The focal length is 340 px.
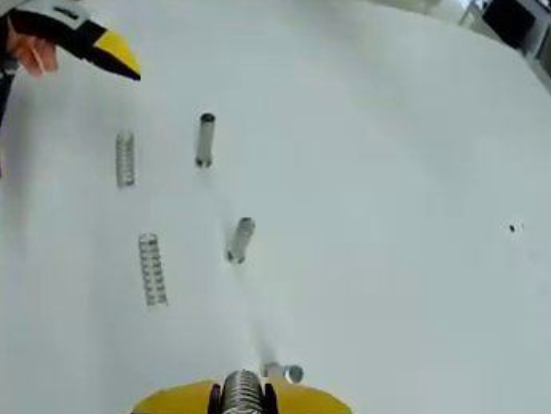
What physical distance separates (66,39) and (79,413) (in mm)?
284

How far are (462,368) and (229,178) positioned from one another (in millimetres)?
287

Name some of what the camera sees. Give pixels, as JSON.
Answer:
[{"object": "spring", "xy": [245, 408]}]

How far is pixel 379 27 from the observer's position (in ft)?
1.70

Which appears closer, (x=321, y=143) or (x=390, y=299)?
(x=390, y=299)

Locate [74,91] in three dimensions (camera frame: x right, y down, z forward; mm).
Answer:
(-214, -132, 308)

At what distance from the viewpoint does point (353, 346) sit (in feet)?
0.82

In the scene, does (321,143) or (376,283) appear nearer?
(376,283)

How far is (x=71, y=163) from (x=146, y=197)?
0.275 feet

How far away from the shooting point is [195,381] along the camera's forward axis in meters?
0.21

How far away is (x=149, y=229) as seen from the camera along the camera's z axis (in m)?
0.26

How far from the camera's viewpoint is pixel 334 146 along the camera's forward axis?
13.64 inches

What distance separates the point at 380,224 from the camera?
0.31m

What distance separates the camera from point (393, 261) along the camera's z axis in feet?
0.98

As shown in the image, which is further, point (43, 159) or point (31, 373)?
point (43, 159)

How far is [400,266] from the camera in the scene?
0.30 meters

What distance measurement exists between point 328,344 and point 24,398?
9.45 inches

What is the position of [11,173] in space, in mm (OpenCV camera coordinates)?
(-245, -38, 248)
